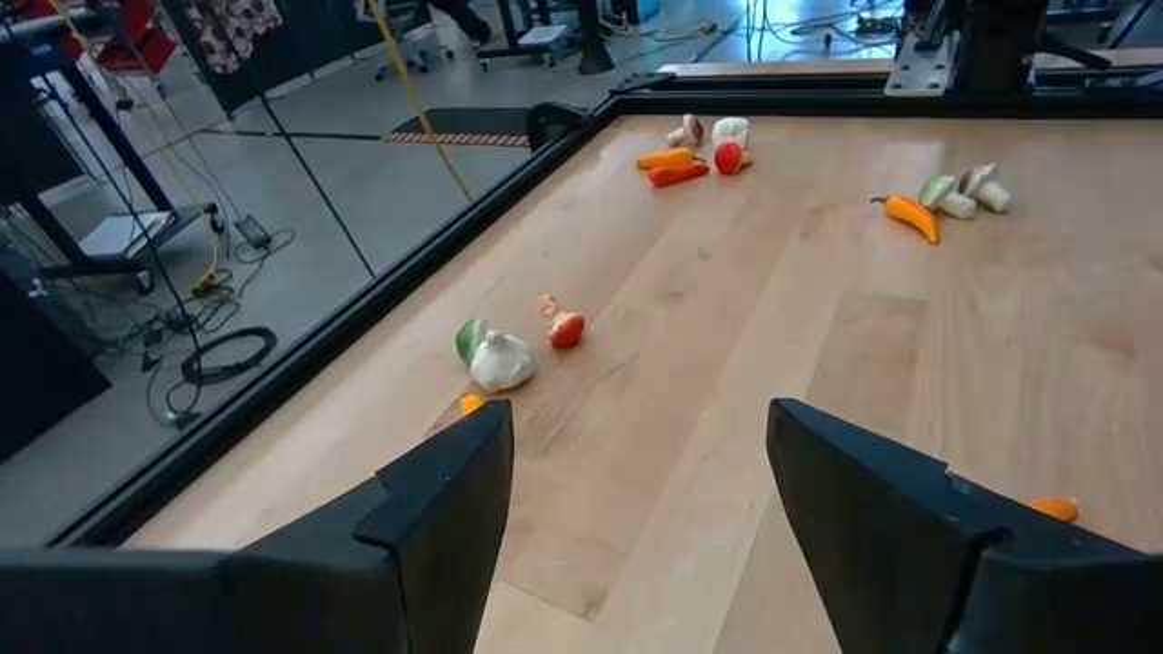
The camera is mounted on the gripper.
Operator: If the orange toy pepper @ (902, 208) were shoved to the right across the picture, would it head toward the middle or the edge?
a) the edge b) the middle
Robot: a
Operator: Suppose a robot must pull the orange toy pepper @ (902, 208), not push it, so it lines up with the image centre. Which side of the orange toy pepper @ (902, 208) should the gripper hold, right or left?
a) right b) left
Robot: b
